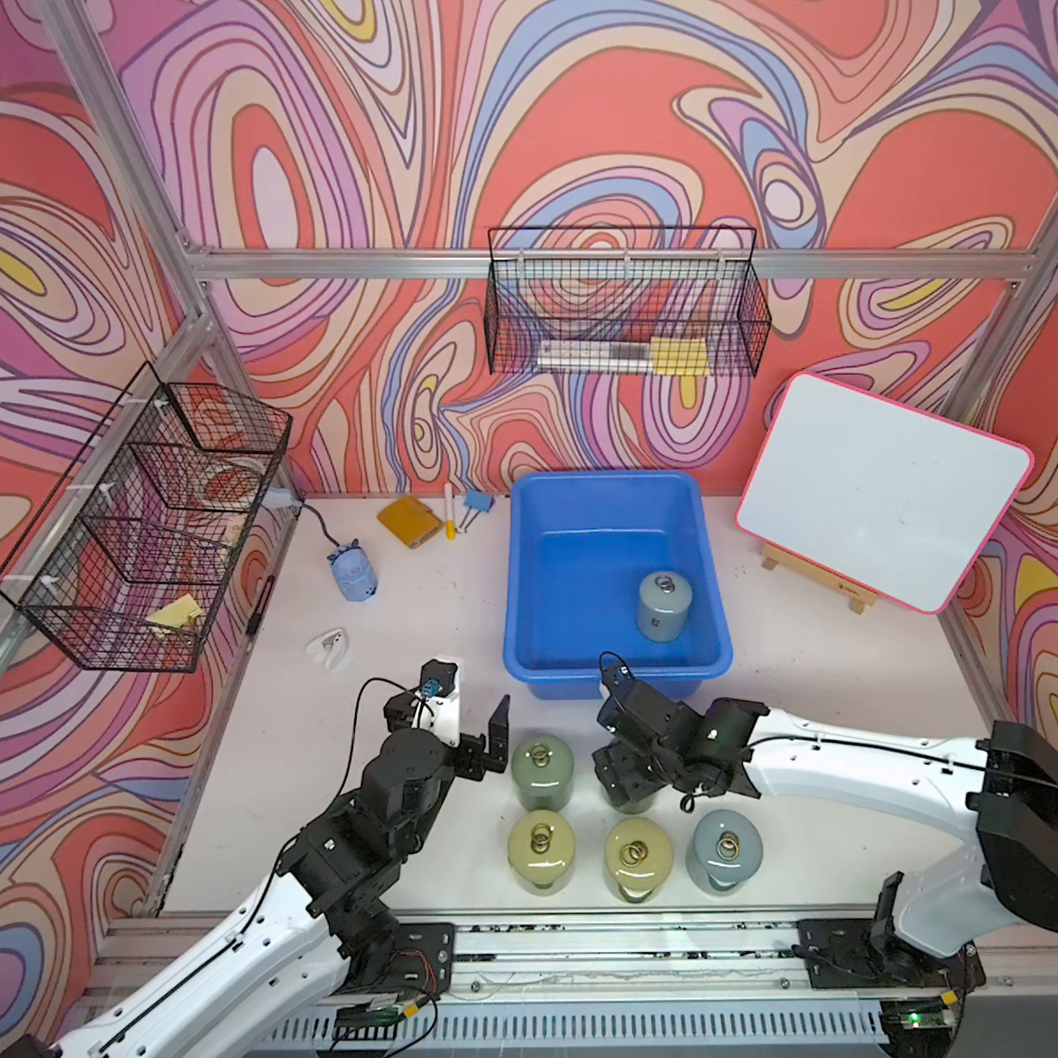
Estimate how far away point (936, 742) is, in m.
0.489
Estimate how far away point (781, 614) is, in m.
1.052
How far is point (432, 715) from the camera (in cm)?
65.0
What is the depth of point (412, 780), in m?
0.562
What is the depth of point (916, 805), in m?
0.472
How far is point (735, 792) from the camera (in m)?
0.590
